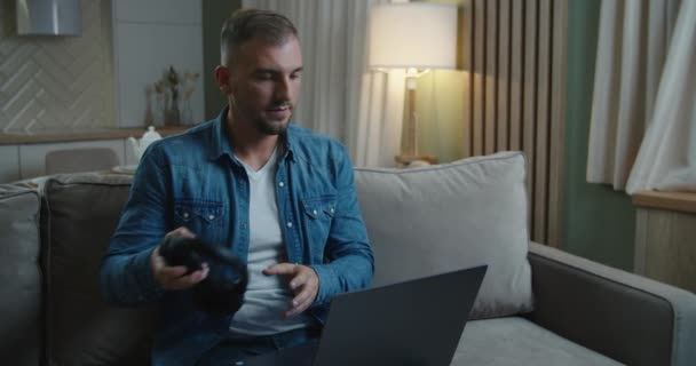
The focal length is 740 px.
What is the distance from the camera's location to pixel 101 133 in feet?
14.9

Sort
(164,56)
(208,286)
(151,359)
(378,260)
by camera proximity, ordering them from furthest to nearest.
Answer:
1. (164,56)
2. (378,260)
3. (151,359)
4. (208,286)

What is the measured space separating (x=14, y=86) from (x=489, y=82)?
3205 millimetres

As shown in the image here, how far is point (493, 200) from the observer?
199 centimetres

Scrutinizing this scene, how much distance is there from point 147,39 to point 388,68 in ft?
8.69

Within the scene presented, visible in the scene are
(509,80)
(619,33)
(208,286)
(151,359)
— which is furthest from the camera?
(509,80)

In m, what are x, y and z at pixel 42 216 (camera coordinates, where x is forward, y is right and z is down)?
(1.70, -0.70, 0.08)

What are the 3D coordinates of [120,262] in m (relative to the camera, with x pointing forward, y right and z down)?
(1.42, -0.44, 0.15)

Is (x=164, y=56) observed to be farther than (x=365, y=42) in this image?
Yes

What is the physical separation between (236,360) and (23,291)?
20.0 inches

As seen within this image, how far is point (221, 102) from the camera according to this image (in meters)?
5.35

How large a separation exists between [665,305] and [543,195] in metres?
1.25

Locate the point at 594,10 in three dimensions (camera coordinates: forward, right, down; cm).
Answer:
(270, 90, -63)

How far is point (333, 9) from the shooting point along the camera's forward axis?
3877 mm

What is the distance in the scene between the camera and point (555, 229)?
9.25ft

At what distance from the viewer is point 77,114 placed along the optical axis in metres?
5.06

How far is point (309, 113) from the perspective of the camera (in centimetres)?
424

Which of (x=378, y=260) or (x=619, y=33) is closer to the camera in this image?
(x=378, y=260)

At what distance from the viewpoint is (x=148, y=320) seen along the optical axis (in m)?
1.71

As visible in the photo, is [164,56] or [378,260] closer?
[378,260]

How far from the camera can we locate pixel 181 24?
17.6ft

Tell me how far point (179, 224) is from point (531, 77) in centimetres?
181

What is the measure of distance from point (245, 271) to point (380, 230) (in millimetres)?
691
